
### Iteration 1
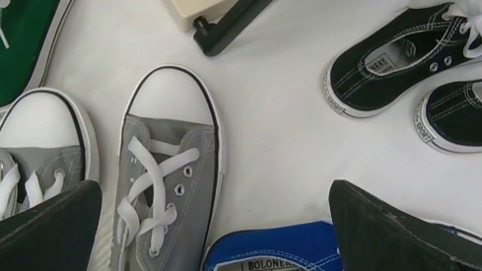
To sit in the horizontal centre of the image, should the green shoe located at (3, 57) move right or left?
right
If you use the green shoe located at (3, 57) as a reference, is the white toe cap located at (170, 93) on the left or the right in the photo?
right

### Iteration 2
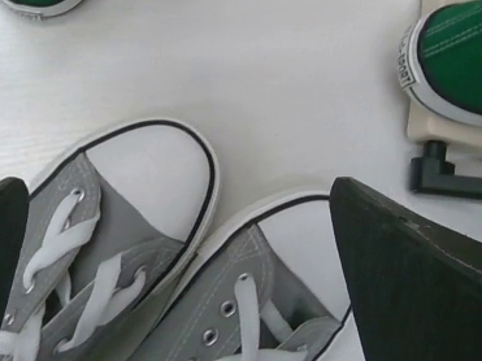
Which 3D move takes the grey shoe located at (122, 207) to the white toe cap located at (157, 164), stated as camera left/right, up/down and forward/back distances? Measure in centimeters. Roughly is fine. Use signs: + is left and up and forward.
-2, 2, 1
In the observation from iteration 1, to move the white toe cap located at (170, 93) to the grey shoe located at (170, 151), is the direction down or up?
down
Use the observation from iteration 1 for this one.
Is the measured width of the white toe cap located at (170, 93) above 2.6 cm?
Yes
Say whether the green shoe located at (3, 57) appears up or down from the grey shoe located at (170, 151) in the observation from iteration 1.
up
